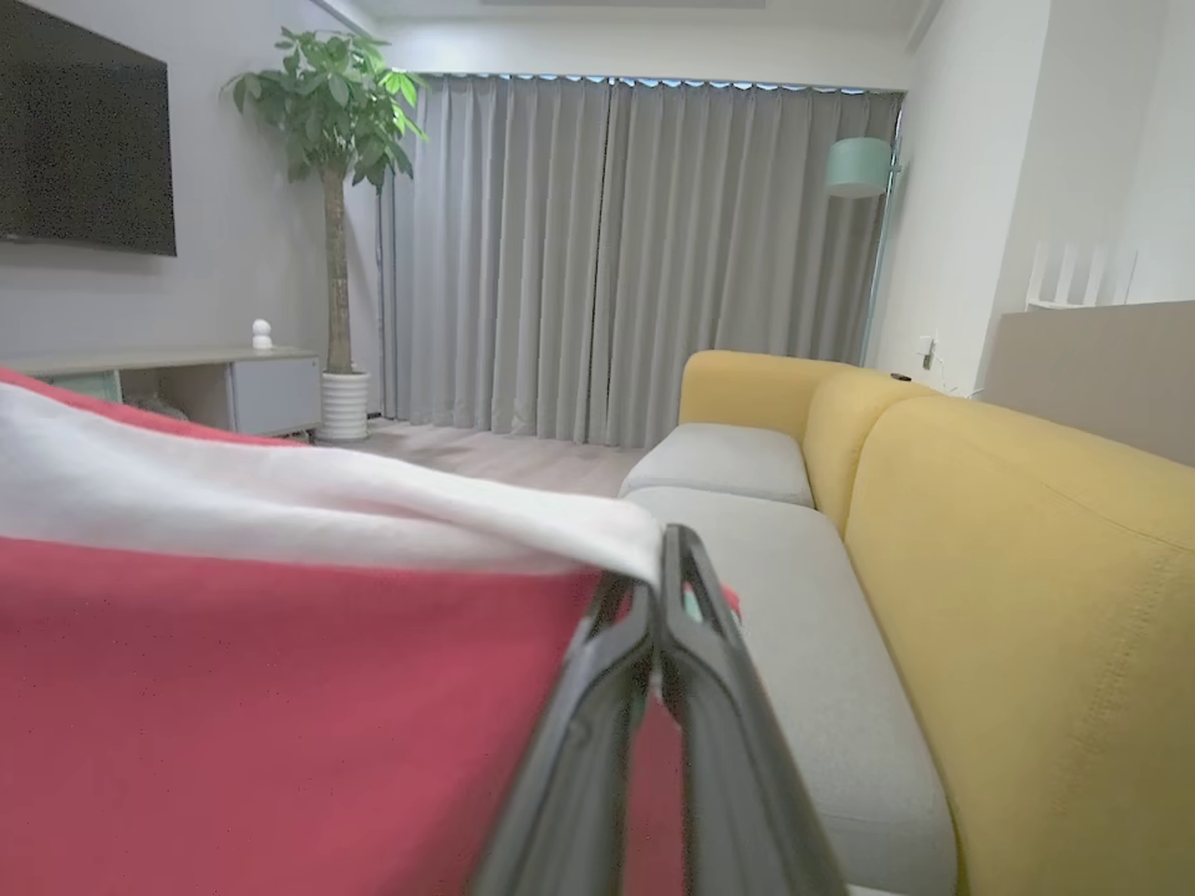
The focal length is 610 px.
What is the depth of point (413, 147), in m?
3.29
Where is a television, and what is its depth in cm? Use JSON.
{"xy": [11, 110], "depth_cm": 174.3}
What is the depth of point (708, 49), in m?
3.22
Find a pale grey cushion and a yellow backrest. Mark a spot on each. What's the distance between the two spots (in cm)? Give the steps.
Pale grey cushion: at (715, 458), depth ≈ 211.1 cm
Yellow backrest: at (1168, 645), depth ≈ 46.2 cm
Offset across the image ≈ 31.0 cm
Depth offset = 211.1 - 46.2 = 164.9 cm
Straight-line distance = √(offset across the image² + depth offset²) = √(31.0² + 164.9²) = 167.8 cm
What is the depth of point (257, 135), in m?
2.75
